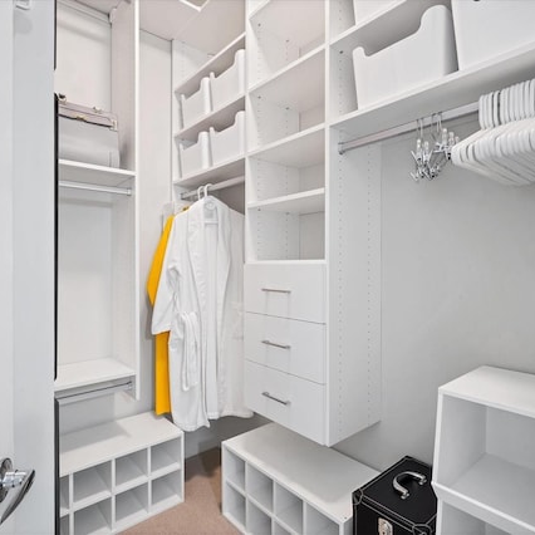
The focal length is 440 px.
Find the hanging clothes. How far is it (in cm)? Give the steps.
Position in the image: (205, 313)
Edge pixels: (202, 426), (205, 197)
Span in the image = √((205 − 202)² + (426 − 197)²) = 229 px
True span ≈ 118.2 cm
Distance = focal length × true span / span in the image = 440 × 118.2 / 229 = 227.1 cm
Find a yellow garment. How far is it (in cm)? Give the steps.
Position in the image: (161, 337)
Edge pixels: (161, 412), (166, 221)
Span in the image = √((166 − 161)² + (412 − 221)²) = 191 px
True span ≈ 104.1 cm
Distance = focal length × true span / span in the image = 440 × 104.1 / 191 = 239.8 cm
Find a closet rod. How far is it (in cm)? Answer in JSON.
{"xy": [446, 117], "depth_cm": 140.5}
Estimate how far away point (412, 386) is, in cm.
177.8
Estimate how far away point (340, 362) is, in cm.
171.3
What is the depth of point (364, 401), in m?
1.819
